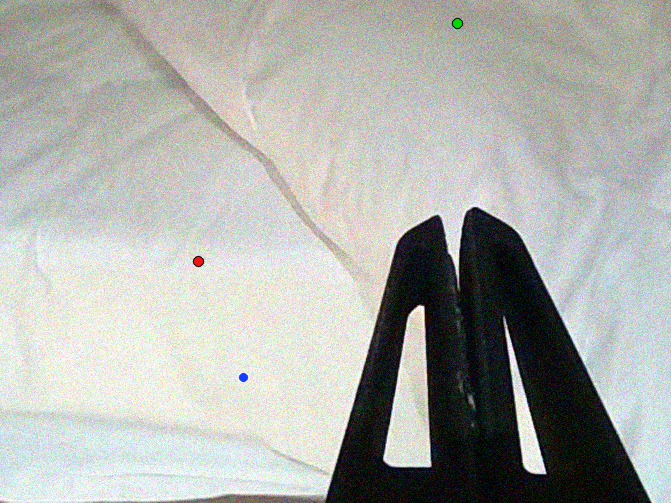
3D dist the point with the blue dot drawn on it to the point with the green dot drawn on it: 28.8 cm
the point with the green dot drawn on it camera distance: 49.8 cm
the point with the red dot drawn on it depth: 50.0 cm
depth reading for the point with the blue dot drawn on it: 55.0 cm
